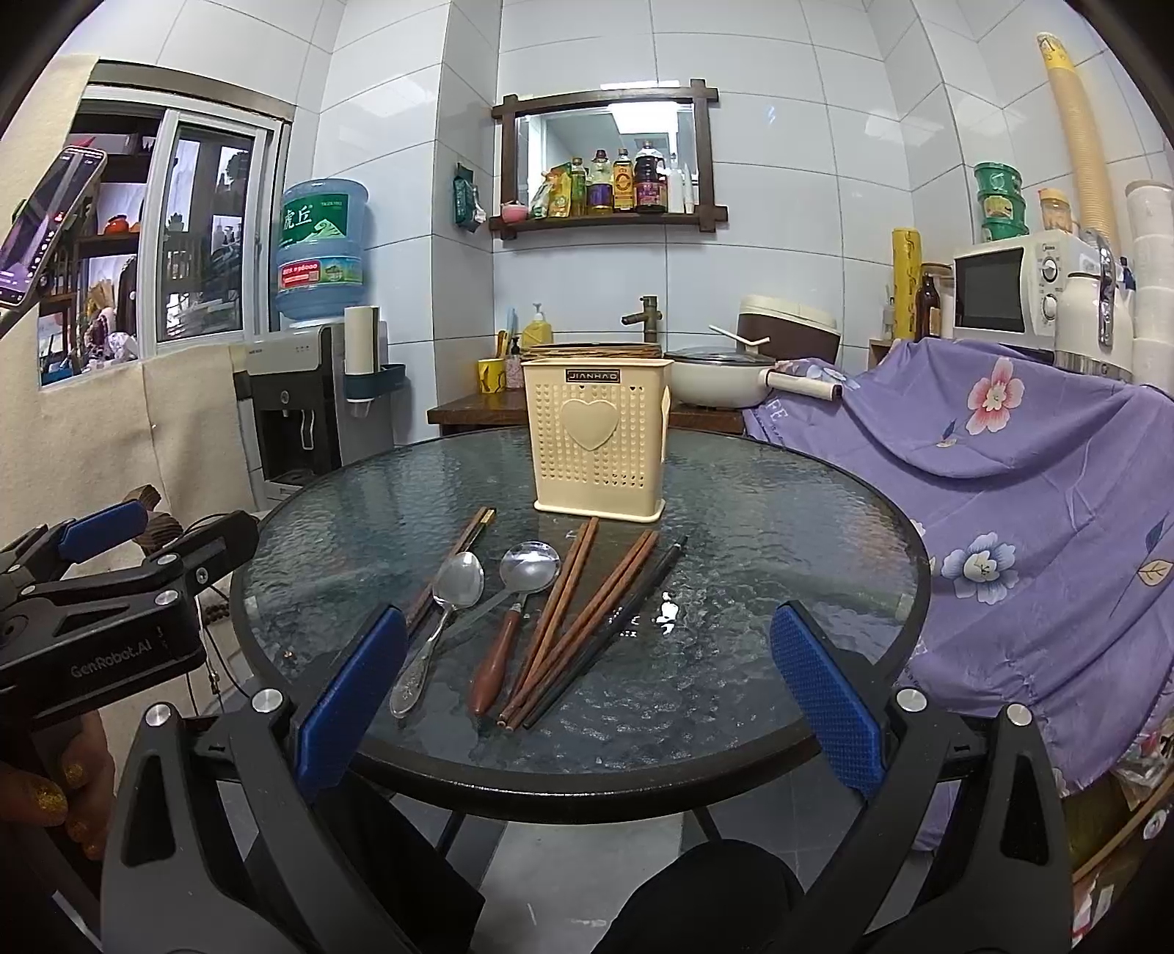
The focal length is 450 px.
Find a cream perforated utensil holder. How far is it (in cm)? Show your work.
Pixel: (596, 439)
Endpoints: (530, 438), (664, 440)
Apparent size = √((664 - 530)² + (440 - 438)²) = 134 px
True size ≈ 13.6 cm
Distance = focal length × true size / apparent size = 450 × 13.6 / 134 = 45.7 cm
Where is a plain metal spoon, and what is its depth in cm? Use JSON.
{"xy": [448, 606], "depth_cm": 30.3}
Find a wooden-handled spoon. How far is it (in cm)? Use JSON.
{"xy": [518, 588], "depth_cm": 32.3}
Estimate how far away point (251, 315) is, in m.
0.998
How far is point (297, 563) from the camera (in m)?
0.365
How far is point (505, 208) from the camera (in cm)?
127.5
